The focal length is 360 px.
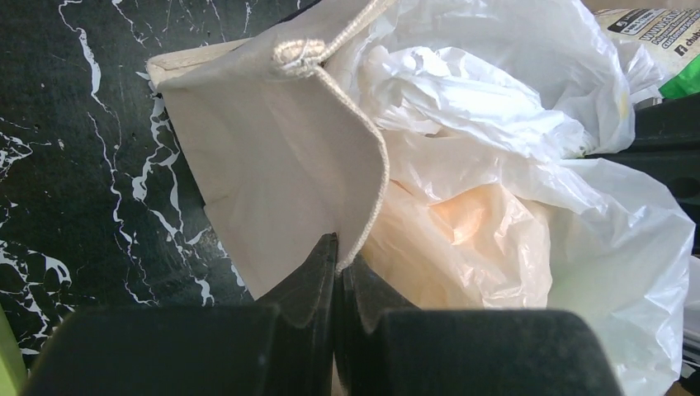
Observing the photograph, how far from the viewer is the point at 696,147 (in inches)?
5.09

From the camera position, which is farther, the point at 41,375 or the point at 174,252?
the point at 174,252

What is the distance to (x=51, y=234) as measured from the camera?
0.281 m

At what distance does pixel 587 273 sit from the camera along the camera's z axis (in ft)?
0.431

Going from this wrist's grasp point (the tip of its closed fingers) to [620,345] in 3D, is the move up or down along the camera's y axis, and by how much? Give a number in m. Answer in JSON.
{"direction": "down", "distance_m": 0.034}

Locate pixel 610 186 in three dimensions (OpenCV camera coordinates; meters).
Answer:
(0.102, -0.006, 0.135)

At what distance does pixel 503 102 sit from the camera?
0.429 ft

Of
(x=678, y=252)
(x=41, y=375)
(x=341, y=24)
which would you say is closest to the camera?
(x=41, y=375)

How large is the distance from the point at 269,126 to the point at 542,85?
12.0cm

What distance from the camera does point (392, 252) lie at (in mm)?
130

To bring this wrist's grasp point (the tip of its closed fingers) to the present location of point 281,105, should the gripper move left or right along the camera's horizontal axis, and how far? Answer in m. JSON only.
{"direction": "left", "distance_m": 0.019}

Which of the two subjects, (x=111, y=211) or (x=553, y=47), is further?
(x=111, y=211)

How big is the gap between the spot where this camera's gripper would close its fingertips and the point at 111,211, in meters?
0.242

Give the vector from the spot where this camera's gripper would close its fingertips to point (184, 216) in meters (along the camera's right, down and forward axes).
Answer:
(-0.141, -0.004, 0.172)

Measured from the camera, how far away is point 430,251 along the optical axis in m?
0.125

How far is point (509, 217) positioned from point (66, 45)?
13.06 inches

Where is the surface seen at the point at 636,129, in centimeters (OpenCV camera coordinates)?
(11.9, -2.9, 14.2)

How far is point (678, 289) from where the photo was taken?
0.123 meters

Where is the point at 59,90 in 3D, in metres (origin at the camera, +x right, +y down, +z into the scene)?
(-0.219, -0.086, 0.271)

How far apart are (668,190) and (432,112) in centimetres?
9.4

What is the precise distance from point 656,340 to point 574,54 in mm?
112

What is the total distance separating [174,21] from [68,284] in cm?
23.6

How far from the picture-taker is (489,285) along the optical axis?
0.123 meters

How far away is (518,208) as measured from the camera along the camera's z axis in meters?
0.130

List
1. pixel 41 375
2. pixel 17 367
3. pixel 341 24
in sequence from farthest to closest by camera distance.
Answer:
pixel 17 367, pixel 341 24, pixel 41 375

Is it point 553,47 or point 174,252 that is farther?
point 174,252

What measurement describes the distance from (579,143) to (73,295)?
36.7cm
